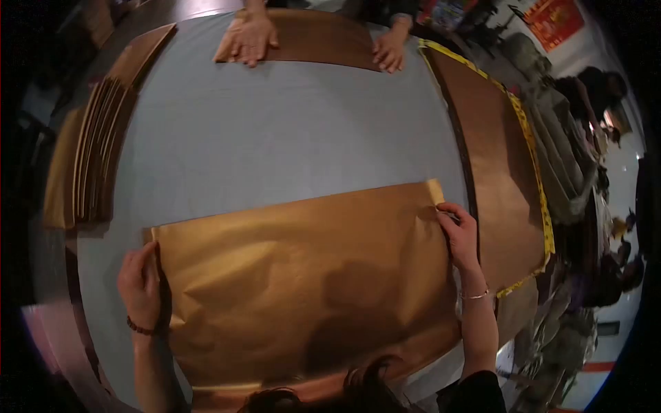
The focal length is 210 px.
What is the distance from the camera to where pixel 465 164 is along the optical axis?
386 millimetres

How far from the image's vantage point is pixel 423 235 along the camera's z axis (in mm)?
328

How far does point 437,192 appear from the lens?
0.342m

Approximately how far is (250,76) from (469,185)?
0.486 meters

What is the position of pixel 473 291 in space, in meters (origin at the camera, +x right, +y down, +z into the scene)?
(0.246, 0.145, 0.280)

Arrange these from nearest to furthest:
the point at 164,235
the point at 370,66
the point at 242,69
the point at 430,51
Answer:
the point at 164,235 → the point at 242,69 → the point at 370,66 → the point at 430,51

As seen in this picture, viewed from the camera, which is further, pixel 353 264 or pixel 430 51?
pixel 430 51

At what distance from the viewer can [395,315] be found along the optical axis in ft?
0.961

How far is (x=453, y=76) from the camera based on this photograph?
0.450 m

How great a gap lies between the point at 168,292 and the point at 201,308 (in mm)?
55

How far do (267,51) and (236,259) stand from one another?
15.28 inches

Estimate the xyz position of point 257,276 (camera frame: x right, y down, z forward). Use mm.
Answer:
(-97, 93, 263)

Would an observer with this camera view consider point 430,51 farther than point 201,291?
Yes

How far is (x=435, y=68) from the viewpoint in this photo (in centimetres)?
43.9

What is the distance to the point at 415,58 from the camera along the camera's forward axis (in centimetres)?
41.8

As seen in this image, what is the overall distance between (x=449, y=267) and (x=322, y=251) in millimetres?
232

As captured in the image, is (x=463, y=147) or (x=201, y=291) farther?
(x=463, y=147)

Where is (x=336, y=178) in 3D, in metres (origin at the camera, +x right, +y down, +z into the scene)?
(0.009, -0.044, 0.318)

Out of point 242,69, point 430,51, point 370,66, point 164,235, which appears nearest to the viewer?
point 164,235

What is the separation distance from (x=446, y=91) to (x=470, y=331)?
542 mm

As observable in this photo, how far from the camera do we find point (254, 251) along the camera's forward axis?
0.867 feet

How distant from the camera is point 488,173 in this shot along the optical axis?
38.6cm

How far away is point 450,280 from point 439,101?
0.392 m
